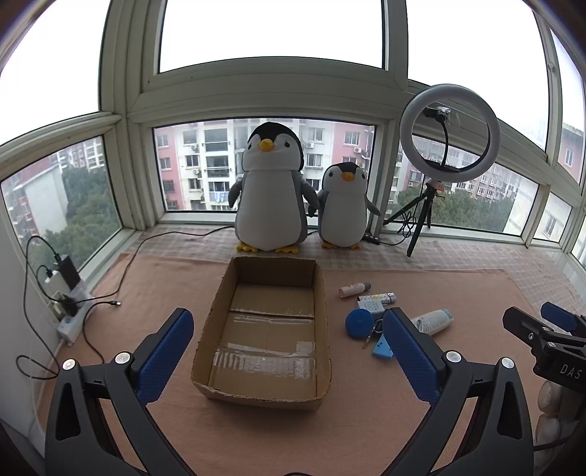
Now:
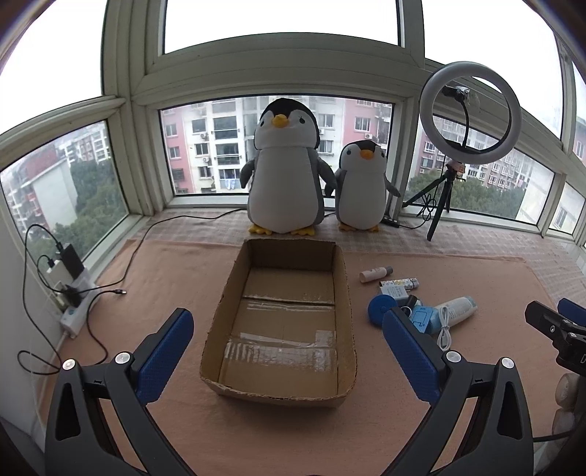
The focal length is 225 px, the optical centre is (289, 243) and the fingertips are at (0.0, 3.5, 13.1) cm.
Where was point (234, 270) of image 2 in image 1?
[222, 285]
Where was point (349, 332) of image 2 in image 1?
[325, 343]
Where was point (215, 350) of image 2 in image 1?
[205, 358]
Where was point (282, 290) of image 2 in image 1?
[266, 305]
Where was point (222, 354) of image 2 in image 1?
[211, 362]
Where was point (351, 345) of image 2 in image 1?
[326, 354]
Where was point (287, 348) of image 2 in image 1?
[270, 357]
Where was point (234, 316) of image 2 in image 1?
[222, 328]
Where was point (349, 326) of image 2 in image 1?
[326, 337]
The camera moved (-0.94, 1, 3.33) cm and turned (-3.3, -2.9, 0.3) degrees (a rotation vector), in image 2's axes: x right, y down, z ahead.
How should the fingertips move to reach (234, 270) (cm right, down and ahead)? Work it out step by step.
In image 1: (222, 285)
Lens distortion: small
Without the rotation = (222, 285) rotated by (3.3, 2.9, -0.3) degrees = (235, 272)
Shift in y = 272 - 270 = 2 px, too small to triangulate
Depth ≈ 33.8 cm
Right of the camera ≈ -8.5 cm
Down from the camera ≈ 4.1 cm
Offset = (right, down, depth) - fingertips = (-8.5, 4.1, 33.8) - (0.0, 3.5, 13.1) = (-8.5, 0.6, 20.7) cm
Between the fingers? no
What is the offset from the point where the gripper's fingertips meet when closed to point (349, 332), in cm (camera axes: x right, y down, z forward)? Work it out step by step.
In image 1: (325, 343)
Lens distortion: too large to triangulate
Depth ≈ 25.4 cm
Right of the camera ≈ 7.3 cm
Down from the camera ≈ 10.8 cm
Offset = (right, down, depth) - fingertips = (7.3, 10.8, 25.4) - (0.0, 3.5, 13.1) = (7.3, 7.3, 12.3) cm
Between the fingers? no
